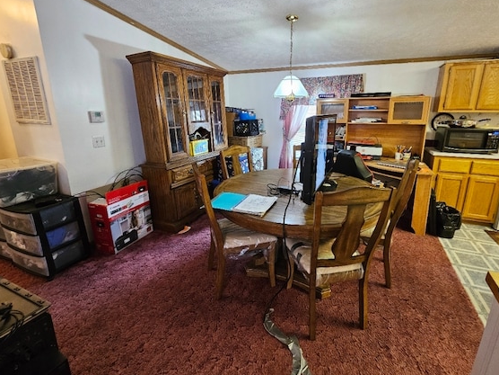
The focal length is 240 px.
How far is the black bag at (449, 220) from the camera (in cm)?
261.9
